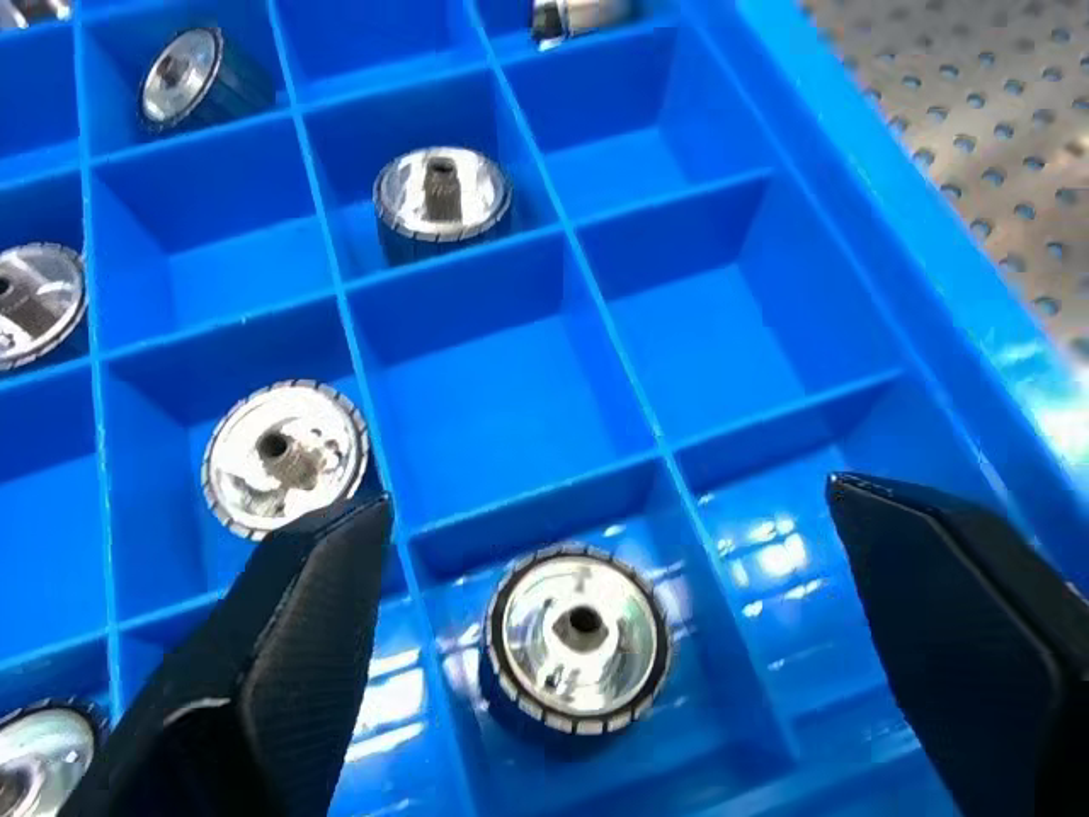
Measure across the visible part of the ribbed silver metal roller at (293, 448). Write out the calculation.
True size ≈ 4.0 cm
Edges: (204, 491), (361, 416)
Apparent size = √((361 - 204)² + (491 - 416)²) = 174 px
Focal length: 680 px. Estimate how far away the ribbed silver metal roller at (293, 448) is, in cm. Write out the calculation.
Distance = focal length · true size / apparent size = 680 · 4.0 / 174 = 15.6 cm
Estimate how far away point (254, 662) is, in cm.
6.2
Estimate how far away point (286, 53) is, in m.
0.203
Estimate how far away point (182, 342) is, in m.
0.162
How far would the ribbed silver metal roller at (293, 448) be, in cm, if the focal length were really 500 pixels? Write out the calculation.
Distance = focal length · true size / apparent size = 500 · 4.0 / 174 = 11.5 cm
